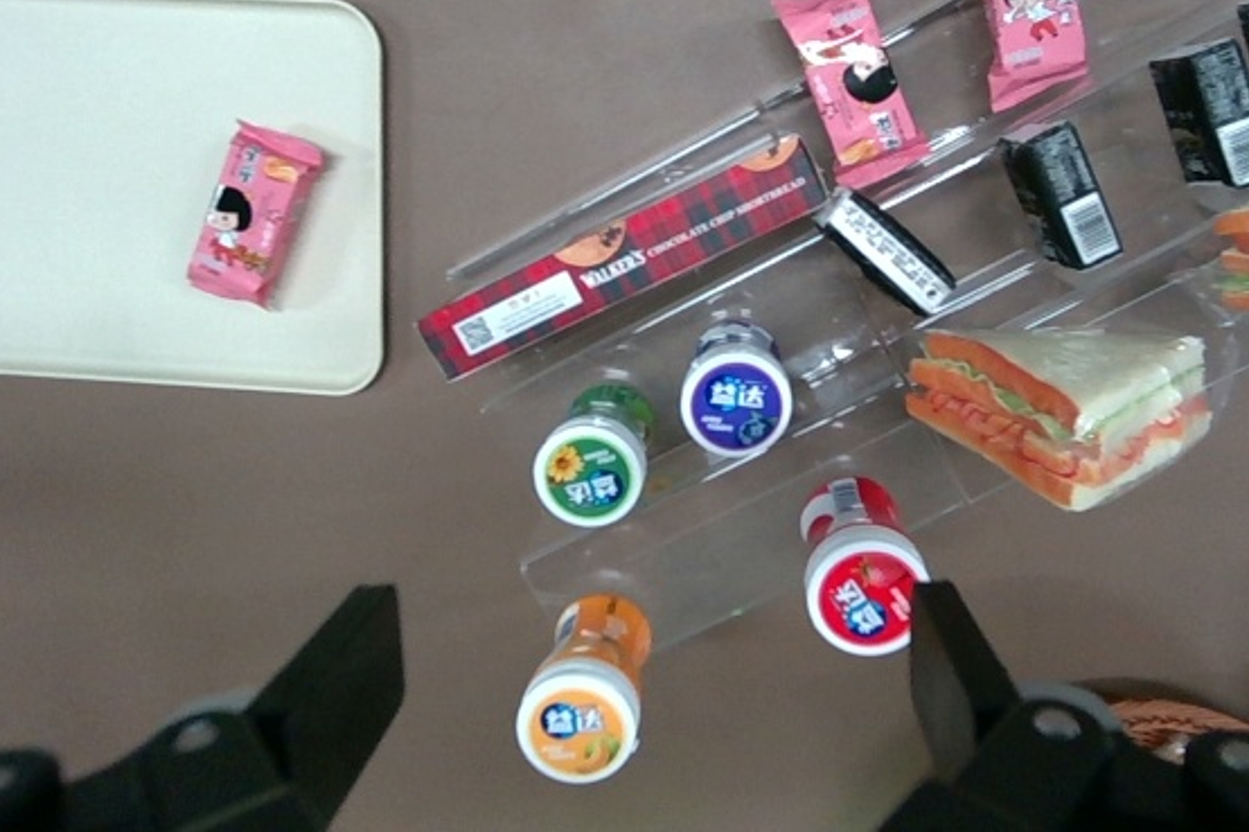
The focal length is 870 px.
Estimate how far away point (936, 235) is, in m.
0.57
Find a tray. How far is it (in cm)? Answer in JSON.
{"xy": [125, 89], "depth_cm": 57.9}
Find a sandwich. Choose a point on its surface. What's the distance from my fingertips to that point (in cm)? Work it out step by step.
Where the fingertips would meet: at (663, 590), depth ≈ 15.5 cm
Sandwich: at (1081, 413), depth ≈ 33.2 cm
Ahead = object depth − fingertip depth = 33.2 − 15.5 = 17.7 cm
Right of the fingertips ≈ 14.9 cm
Down from the fingertips ≈ -0.7 cm
Total distance = √(ahead² + right² + down²) = √(17.7² + 14.9² + (-0.7)²) = 23.1 cm
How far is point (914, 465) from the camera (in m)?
0.60
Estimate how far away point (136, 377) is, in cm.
61.1
